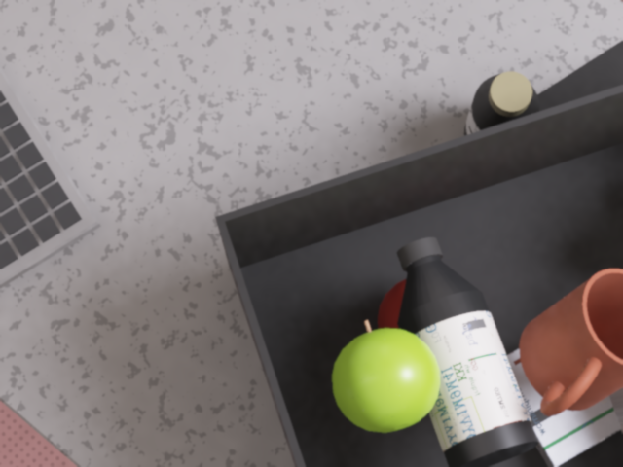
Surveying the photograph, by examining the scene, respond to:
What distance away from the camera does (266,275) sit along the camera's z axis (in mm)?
1273

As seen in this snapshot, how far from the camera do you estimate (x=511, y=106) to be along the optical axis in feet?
3.895

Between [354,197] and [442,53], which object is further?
[442,53]

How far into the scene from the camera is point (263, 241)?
3.973 ft

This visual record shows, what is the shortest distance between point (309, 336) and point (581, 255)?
21.9 centimetres

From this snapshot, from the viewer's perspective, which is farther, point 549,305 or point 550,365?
point 549,305

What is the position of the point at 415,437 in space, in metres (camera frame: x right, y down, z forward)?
(0.078, 0.153, 1.246)

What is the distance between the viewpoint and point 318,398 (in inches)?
49.32

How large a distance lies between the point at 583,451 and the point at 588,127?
0.244 metres

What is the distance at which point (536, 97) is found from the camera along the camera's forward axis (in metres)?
1.221

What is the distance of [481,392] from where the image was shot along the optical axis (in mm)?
1108

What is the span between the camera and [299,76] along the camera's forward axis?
131.2cm

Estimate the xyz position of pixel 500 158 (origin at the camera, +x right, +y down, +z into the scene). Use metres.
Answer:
(0.137, -0.055, 1.202)

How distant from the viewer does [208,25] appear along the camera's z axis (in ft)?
4.335

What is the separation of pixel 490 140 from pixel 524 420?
0.631 feet

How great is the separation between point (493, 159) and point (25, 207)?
0.360 m

